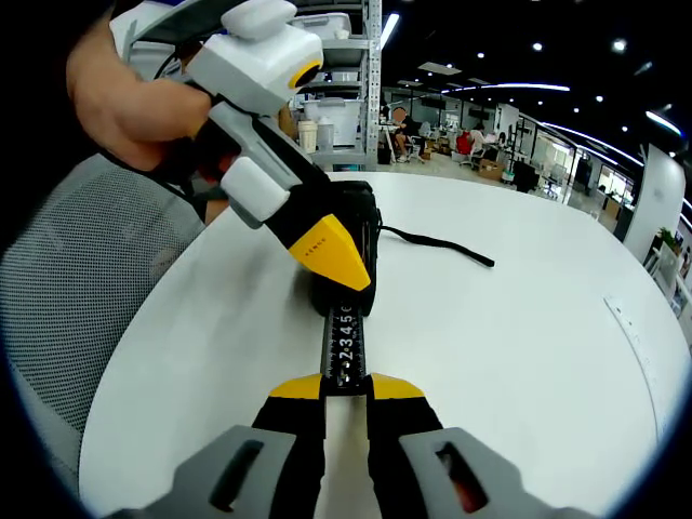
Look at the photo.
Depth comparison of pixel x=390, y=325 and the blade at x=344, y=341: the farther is pixel x=390, y=325.
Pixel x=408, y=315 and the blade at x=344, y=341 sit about 59 millimetres from each other.
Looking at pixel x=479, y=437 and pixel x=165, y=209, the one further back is pixel x=165, y=209.
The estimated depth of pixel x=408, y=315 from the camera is 166 millimetres.
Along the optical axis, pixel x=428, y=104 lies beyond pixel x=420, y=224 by 4309 millimetres.
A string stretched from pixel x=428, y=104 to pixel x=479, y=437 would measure 6571 millimetres.
